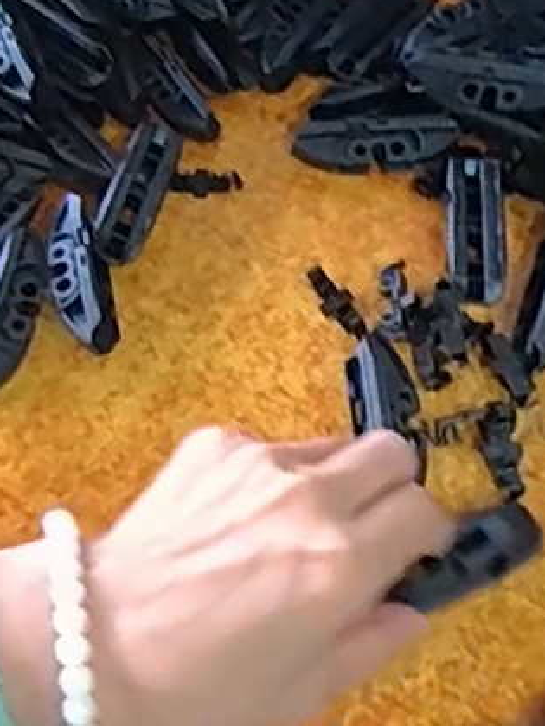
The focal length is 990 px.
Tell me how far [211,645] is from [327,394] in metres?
0.141

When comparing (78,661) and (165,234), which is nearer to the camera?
(78,661)

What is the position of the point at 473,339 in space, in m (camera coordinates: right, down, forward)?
(0.076, -0.010, 0.390)

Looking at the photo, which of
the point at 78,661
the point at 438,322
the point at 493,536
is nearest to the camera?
the point at 78,661

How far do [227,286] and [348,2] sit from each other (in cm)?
16.3

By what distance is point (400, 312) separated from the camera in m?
0.396

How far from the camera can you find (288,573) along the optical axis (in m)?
0.272

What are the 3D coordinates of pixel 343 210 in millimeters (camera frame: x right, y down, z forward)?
(31, -67, 431)

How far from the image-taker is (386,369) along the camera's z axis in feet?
1.227

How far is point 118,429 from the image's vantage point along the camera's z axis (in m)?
0.381

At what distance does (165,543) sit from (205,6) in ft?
0.884

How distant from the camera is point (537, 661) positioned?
34.9 centimetres

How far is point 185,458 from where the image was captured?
30.1 centimetres

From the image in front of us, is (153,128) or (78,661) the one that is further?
(153,128)

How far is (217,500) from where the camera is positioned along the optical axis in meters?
0.287

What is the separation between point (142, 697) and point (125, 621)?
0.018m

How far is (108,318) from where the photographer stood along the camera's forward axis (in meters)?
0.381

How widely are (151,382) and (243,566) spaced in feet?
0.426

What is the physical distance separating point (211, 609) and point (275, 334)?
15.2cm

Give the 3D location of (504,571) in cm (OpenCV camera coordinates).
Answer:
(7.6, 6.6, 35.1)

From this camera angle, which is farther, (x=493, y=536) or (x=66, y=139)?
(x=66, y=139)

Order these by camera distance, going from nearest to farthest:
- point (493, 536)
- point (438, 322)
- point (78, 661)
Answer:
1. point (78, 661)
2. point (493, 536)
3. point (438, 322)

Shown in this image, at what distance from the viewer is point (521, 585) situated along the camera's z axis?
36.0cm
